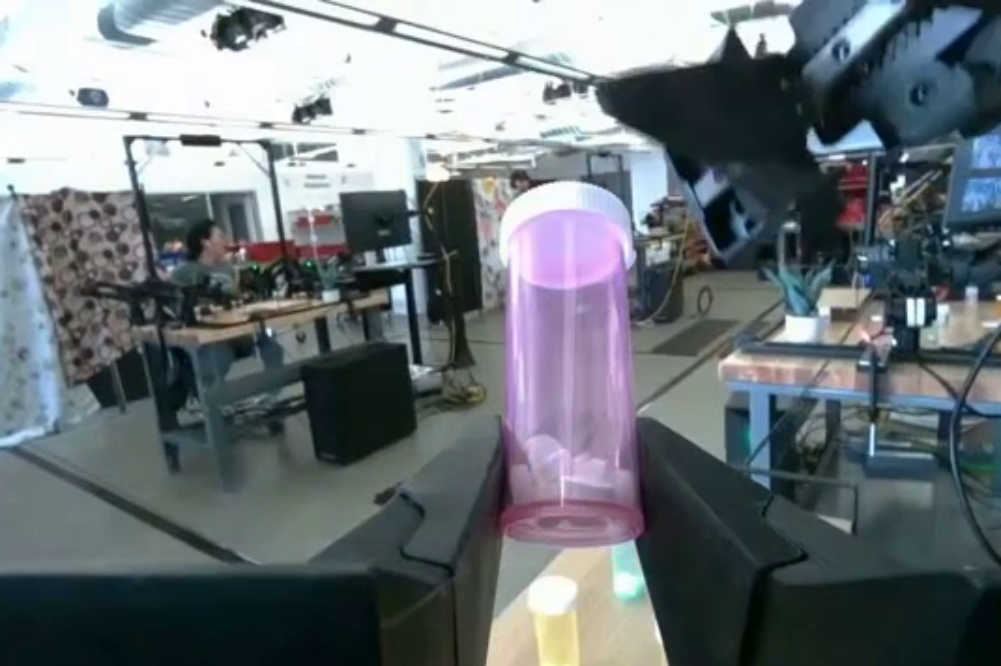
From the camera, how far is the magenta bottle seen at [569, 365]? I'd estimate 3.9 inches.
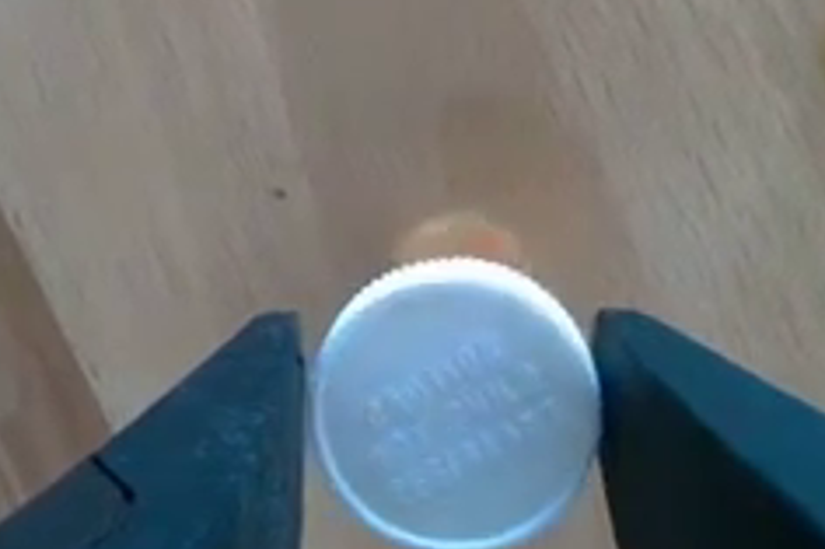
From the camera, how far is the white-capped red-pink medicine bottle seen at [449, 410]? I'd estimate 3.8 inches.
